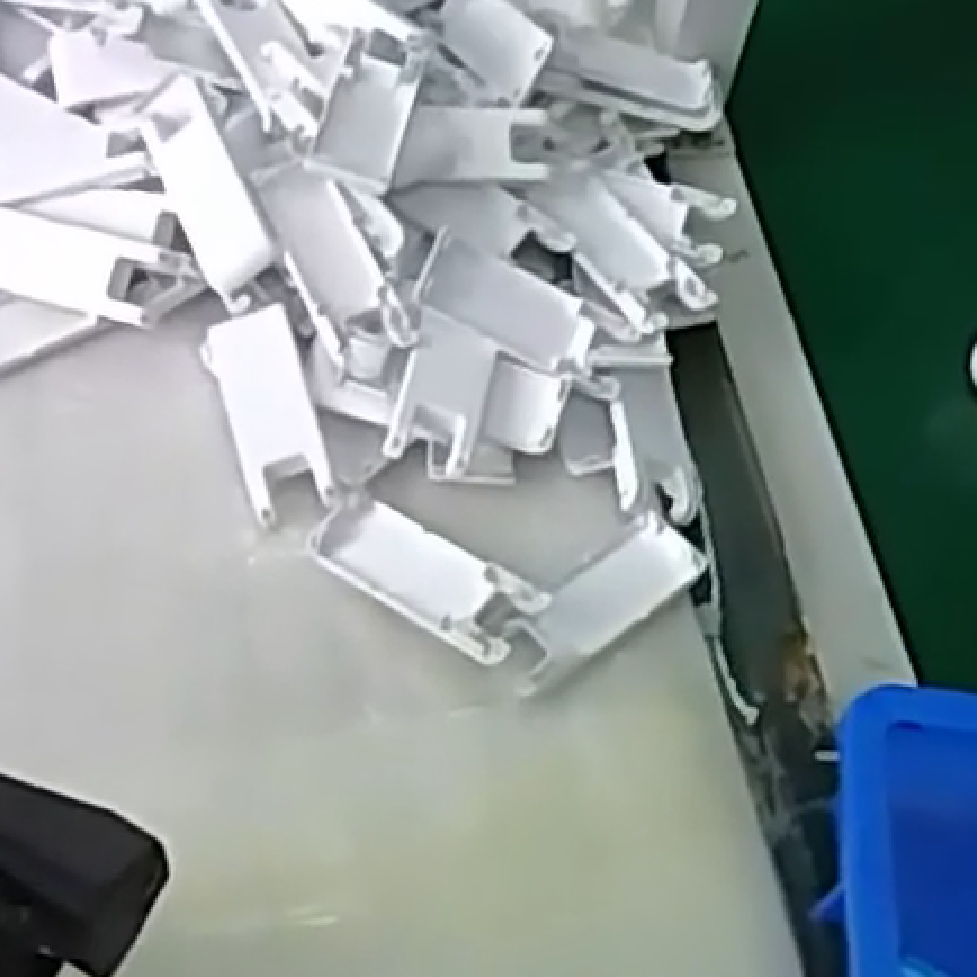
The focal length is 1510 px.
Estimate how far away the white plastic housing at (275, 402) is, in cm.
68.4
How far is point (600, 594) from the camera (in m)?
0.633
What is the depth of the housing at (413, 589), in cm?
64.4
